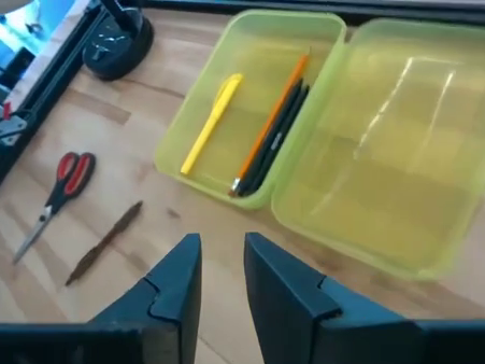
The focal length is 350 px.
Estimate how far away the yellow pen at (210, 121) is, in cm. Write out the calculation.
Physical size ≈ 13.4 cm
Opposite edges: (183, 172), (235, 75)
Size in the image = √((235 − 183)² + (172 − 75)²) = 110 px
Distance from the camera = focal length × physical size / size in the image = 350 × 13.4 / 110 = 42.6 cm
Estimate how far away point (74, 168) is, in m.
0.510
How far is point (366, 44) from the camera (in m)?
0.351
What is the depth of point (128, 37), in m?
0.546
